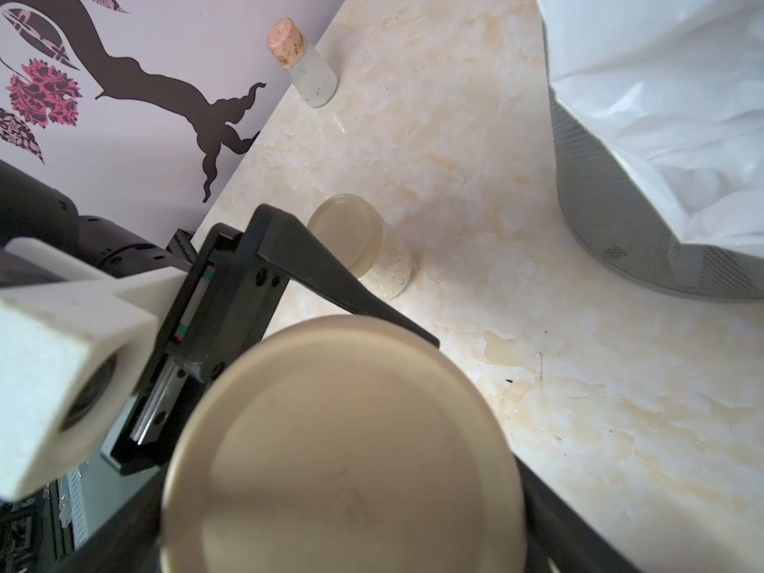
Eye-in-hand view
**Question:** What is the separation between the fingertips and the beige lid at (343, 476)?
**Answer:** 2.5cm.

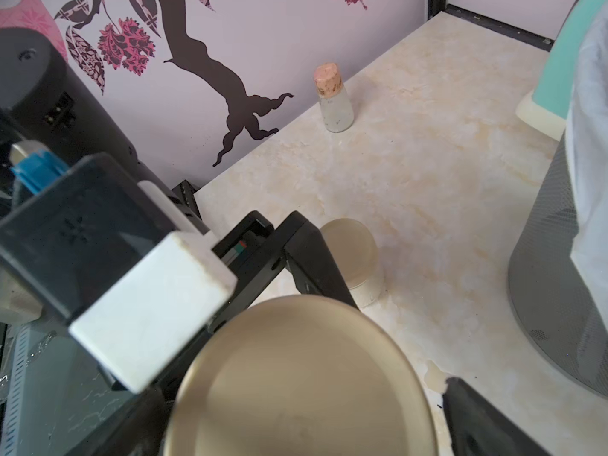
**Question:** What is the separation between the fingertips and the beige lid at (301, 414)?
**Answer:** 0.6cm.

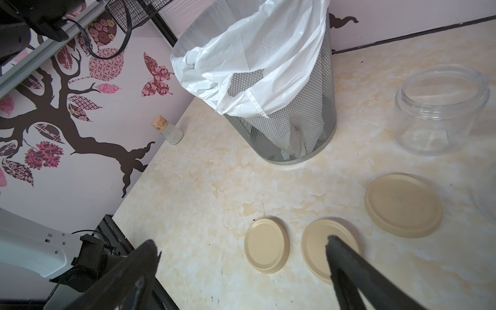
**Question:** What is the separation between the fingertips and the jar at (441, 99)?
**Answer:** 33.6cm.

